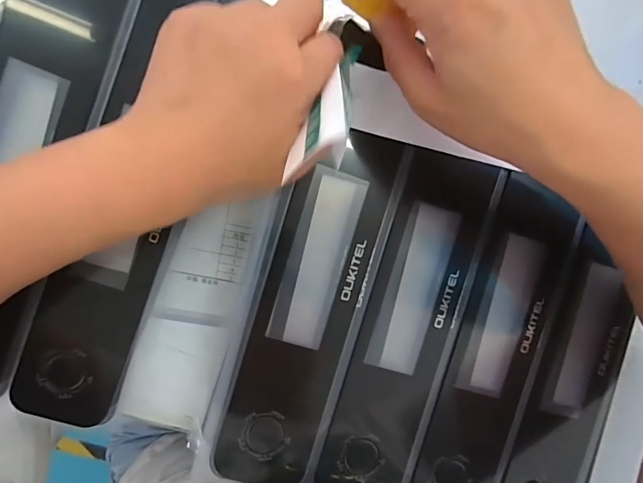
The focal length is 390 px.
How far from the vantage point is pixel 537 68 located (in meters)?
0.186

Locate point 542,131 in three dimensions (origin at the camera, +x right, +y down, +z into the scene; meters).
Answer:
(0.101, -0.049, 0.191)

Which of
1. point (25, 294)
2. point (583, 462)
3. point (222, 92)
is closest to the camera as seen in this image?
point (222, 92)

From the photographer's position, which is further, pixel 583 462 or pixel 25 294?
pixel 583 462

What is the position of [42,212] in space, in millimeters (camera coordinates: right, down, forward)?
(-127, -13, 168)

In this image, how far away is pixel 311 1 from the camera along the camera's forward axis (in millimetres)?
203

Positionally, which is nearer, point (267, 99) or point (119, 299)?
point (267, 99)

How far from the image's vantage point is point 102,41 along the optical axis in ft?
0.828

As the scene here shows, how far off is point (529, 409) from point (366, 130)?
23.6cm

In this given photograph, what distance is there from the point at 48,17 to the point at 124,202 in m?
0.157

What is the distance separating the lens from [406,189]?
27.5 cm

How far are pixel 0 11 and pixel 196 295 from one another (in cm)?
21.4

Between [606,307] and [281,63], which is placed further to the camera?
[606,307]

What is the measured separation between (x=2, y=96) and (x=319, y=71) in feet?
0.667

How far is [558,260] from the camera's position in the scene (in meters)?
0.297

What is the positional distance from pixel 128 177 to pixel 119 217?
0.020m

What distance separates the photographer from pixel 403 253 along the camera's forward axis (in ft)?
0.898

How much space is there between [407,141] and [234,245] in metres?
0.141

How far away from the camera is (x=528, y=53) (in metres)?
0.186

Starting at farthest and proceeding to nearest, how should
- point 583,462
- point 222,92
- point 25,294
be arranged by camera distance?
1. point 583,462
2. point 25,294
3. point 222,92

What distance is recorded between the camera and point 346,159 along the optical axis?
26.6 cm

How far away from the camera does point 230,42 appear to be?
17.5 centimetres

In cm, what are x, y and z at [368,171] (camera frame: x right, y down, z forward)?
(3.0, -4.5, 26.7)
